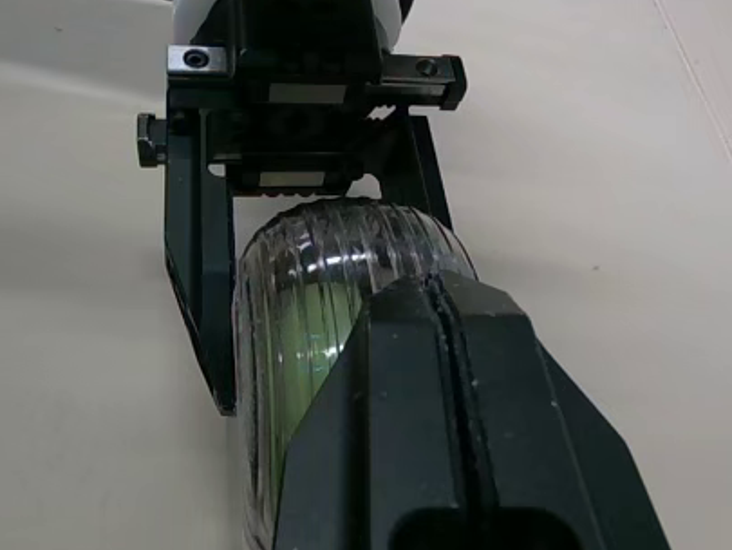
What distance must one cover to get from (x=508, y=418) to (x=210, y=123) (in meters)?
0.130

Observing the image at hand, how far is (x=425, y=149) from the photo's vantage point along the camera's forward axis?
0.191 m

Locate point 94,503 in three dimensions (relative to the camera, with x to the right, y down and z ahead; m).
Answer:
(-0.077, 0.064, 0.201)

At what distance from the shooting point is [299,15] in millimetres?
161

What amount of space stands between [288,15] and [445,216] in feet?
0.210

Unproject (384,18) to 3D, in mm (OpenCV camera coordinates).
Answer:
(5, -67, 184)

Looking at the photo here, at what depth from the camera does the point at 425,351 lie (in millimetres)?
70

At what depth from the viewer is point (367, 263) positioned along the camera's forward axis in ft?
0.469

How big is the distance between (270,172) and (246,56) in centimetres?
4.7

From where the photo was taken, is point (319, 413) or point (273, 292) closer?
point (319, 413)

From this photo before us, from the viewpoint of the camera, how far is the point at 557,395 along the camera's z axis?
2.68 inches

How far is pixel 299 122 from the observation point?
0.592 ft

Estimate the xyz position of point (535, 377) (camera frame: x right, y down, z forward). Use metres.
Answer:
(0.016, 0.010, 0.068)

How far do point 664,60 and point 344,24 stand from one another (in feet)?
1.037

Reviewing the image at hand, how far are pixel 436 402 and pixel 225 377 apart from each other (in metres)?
0.098

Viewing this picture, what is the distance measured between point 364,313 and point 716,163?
0.338 metres

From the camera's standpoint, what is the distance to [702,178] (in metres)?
0.349

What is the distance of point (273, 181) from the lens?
0.660ft

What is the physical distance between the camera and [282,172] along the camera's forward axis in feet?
0.652
